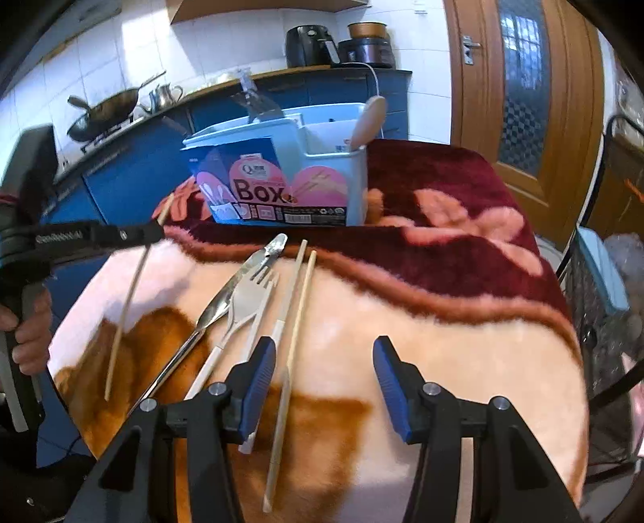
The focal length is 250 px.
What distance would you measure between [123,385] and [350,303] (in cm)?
19.8

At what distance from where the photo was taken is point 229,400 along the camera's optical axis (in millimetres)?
74

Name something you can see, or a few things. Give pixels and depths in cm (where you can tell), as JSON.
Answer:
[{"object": "fluffy blanket", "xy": [463, 322], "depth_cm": 14.4}, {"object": "metal knife", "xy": [226, 298], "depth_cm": 18.3}, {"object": "blue-and-white utensil box", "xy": [282, 181], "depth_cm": 20.1}, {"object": "pale fork", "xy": [252, 290], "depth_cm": 18.3}, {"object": "wooden spoon", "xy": [368, 121], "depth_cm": 14.7}, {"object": "wooden door", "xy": [523, 101]}]

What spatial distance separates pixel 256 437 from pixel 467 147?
1.53 meters

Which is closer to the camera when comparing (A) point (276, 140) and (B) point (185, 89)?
(A) point (276, 140)

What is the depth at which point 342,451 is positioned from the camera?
0.10 metres

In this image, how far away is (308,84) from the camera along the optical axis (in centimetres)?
73.8

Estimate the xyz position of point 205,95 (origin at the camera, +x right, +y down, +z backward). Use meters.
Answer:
(-0.358, -0.562, -0.537)

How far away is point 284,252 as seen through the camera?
8.50 inches

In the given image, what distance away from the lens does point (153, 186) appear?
1.930ft

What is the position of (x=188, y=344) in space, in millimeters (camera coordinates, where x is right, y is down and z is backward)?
(-99, 48, -158)

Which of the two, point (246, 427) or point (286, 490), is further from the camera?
point (286, 490)

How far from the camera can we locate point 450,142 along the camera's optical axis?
1138 mm

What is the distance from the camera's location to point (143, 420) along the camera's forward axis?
0.179ft

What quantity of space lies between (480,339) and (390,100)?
1.40 meters

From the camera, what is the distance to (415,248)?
19.6 centimetres

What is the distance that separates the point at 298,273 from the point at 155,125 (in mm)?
706

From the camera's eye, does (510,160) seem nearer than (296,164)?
No
